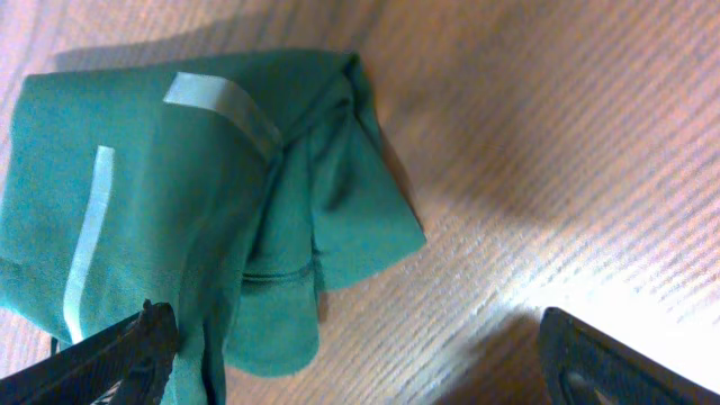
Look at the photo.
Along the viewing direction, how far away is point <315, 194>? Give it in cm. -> Somewhere near 13.2 centimetres.
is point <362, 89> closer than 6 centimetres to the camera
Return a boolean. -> false
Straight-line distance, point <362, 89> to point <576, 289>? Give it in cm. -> It comes to 10.5 centimetres.
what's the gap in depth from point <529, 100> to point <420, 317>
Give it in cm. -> It's 2.6 centimetres farther away.
